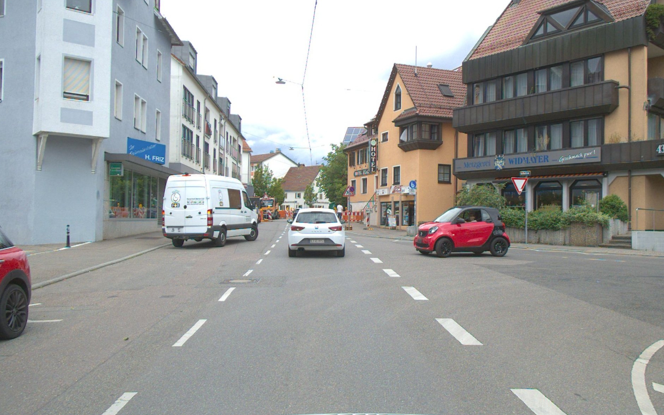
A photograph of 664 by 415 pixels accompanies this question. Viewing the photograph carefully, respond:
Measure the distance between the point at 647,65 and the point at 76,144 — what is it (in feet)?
81.7

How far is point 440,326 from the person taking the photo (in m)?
7.40

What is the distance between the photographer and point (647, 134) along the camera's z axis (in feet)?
84.7

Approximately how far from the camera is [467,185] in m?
33.2

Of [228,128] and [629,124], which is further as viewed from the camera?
[228,128]

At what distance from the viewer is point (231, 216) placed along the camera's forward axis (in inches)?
884

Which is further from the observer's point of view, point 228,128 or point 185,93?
point 228,128

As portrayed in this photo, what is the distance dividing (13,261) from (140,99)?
2227 cm

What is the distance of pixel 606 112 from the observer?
26.9 meters

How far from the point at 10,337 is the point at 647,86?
89.8 ft

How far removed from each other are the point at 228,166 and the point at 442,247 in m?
50.5

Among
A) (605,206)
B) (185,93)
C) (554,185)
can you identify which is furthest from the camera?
(185,93)

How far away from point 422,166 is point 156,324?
109ft

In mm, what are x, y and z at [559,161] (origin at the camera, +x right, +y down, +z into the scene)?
(11320, -2169, 28202)

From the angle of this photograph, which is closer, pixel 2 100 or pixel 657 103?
pixel 2 100

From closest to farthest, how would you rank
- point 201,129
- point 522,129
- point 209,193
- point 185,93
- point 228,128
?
1. point 209,193
2. point 522,129
3. point 185,93
4. point 201,129
5. point 228,128

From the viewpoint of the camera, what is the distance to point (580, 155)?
27.3 meters

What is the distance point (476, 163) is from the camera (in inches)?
1263

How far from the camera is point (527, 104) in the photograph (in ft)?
97.6

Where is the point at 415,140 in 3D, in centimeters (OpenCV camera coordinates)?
(577, -441, 3918)

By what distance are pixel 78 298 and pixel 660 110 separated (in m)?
26.5

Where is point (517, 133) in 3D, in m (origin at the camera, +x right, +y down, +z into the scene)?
(10.11, -3.86, 30.91)

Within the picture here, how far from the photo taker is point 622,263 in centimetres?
1521
